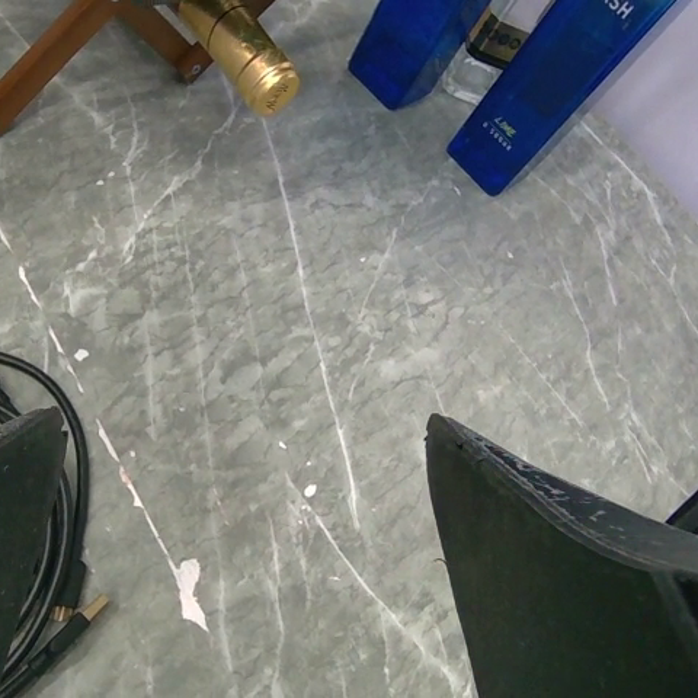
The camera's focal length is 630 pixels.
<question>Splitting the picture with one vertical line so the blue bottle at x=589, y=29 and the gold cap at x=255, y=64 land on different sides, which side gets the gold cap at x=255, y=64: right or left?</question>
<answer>Left</answer>
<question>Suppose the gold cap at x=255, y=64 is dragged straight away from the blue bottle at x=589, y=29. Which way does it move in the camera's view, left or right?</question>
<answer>Left</answer>
